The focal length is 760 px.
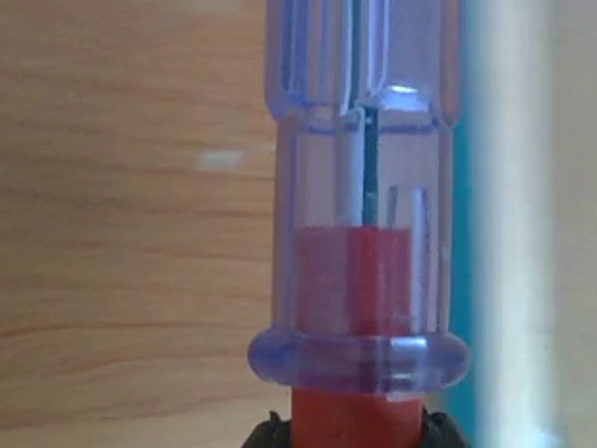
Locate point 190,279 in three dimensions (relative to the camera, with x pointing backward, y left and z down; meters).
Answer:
(-0.156, 0.022, 0.011)

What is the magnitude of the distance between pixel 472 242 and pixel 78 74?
9.3 cm

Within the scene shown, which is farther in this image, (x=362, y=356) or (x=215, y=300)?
(x=215, y=300)

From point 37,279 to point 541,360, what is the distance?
0.113 metres

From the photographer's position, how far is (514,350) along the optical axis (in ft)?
0.571

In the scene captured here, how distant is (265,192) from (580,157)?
0.080m

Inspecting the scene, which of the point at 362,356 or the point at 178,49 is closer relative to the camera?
the point at 362,356

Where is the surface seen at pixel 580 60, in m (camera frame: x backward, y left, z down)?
(-0.184, -0.071, -0.041)

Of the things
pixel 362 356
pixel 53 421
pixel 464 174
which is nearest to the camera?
pixel 362 356

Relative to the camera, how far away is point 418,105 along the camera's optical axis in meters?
0.078

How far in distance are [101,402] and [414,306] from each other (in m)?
0.092

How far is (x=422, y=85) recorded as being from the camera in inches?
3.06

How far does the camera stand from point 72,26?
0.151 m

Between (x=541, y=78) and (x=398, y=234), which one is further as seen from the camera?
(x=541, y=78)

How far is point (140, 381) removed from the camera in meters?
0.151

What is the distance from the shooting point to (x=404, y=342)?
75 mm

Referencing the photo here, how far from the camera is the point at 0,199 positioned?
0.145m

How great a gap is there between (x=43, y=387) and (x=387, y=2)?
4.08 inches

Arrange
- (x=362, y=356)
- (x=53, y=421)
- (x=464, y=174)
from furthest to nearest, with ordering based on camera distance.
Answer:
1. (x=464, y=174)
2. (x=53, y=421)
3. (x=362, y=356)

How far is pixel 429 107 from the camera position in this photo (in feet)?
0.258

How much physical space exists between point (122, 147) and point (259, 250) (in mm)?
35

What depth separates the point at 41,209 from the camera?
14.7 cm

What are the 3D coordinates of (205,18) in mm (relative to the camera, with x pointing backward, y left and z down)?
(-160, 20, -44)
